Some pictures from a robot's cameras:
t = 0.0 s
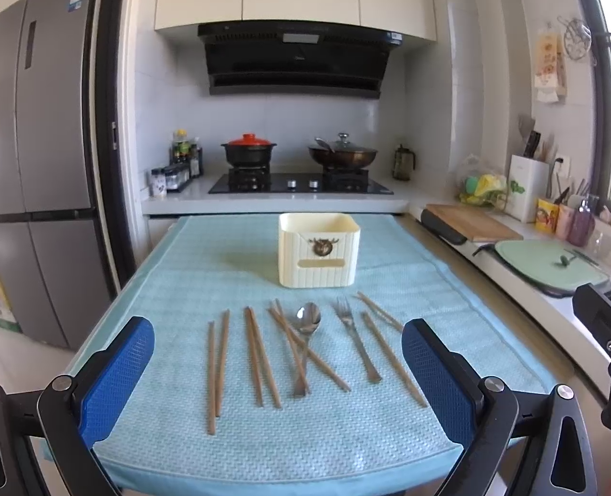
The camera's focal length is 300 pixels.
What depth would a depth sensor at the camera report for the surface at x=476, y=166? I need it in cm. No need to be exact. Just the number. 109
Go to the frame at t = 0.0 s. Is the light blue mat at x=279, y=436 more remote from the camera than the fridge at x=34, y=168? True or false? false
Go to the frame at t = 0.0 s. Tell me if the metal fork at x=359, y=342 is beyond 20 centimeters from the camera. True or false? true
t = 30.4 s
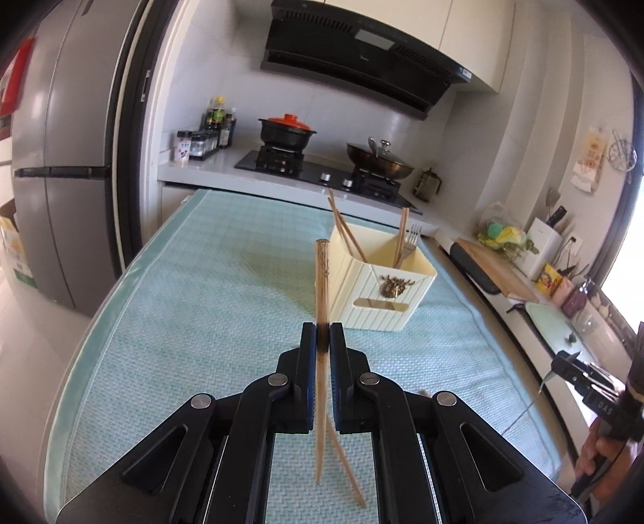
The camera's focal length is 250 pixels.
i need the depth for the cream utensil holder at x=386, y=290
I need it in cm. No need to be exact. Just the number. 35
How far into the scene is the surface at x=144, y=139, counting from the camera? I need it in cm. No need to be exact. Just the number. 52
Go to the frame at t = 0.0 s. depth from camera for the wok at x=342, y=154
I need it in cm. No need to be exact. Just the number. 117
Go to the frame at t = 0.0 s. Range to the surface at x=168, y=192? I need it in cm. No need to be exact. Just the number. 109
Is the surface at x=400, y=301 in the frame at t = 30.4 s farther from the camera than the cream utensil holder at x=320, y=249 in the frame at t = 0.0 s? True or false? false
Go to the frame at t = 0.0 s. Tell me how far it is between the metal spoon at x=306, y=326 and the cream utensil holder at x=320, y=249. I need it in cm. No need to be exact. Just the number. 16
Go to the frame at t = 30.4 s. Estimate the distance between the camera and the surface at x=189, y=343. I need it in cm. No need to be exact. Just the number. 28
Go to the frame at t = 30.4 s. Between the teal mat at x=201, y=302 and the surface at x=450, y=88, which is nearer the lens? teal mat at x=201, y=302
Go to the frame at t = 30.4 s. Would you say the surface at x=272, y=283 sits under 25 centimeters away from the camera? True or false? false
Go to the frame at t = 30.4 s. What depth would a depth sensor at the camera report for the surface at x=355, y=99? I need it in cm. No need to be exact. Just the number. 107
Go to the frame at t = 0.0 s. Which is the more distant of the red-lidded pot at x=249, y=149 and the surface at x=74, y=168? red-lidded pot at x=249, y=149
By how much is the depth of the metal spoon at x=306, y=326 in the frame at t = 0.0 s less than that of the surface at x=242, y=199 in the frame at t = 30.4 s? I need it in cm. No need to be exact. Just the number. 21
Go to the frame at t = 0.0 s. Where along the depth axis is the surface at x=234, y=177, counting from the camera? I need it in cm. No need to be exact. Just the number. 122
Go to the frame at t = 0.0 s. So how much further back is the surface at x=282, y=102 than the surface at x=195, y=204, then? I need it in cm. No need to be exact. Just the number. 42
